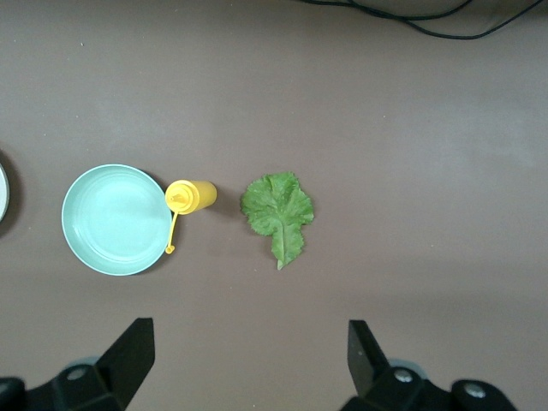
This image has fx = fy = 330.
The lateral move that lines the hand up with the leaf is 16 millimeters right.
In the pointing direction, the distance still to close between the jaws and the leaf is 422 millimeters.
